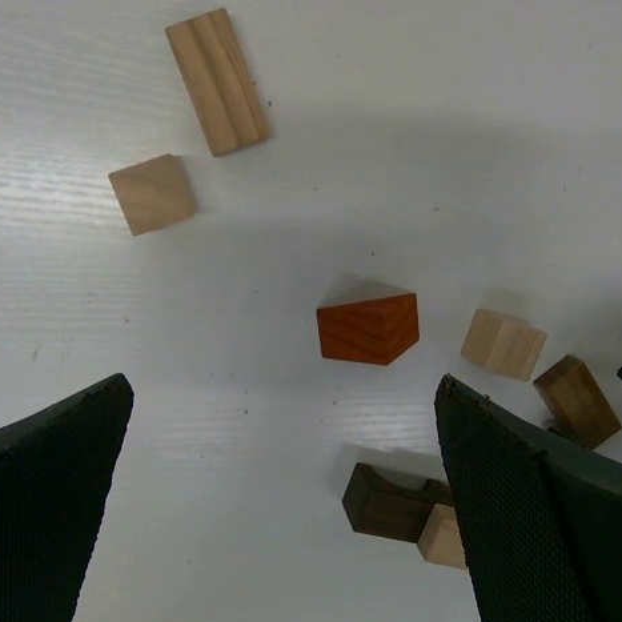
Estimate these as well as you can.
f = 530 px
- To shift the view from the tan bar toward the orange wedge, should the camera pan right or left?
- right
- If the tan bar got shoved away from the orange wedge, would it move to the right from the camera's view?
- no
